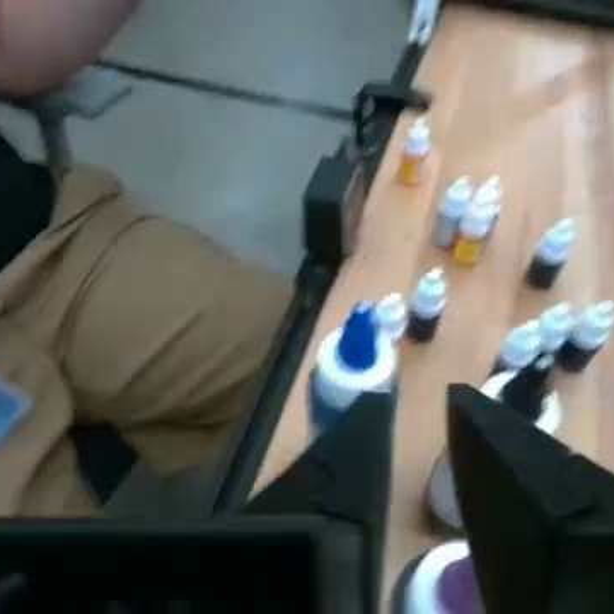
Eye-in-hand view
If the small dark food coloring bottle at (596, 323) is struck on the side facing away from the blue-tipped bottle at (353, 372), which way does it get knocked from the camera's view, right or left? -> left
In a left-right flipped copy of this picture, which side would the small dark food coloring bottle at (596, 323) be on relative to the blue-tipped bottle at (353, 372), right or left? -> left
A laser rangefinder at the camera fires one pulse that strikes both the blue-tipped bottle at (353, 372) and the small dark food coloring bottle at (596, 323). Does the reflection off the blue-tipped bottle at (353, 372) come back earlier? -> yes
